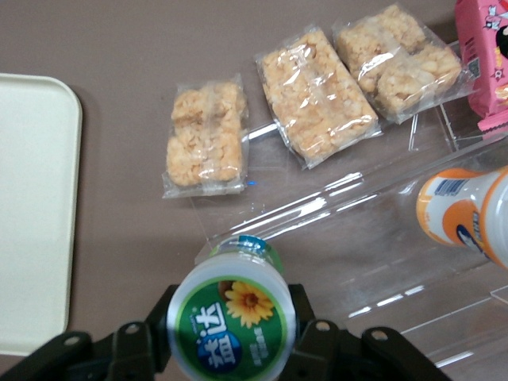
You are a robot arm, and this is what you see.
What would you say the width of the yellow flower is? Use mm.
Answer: 17 mm.
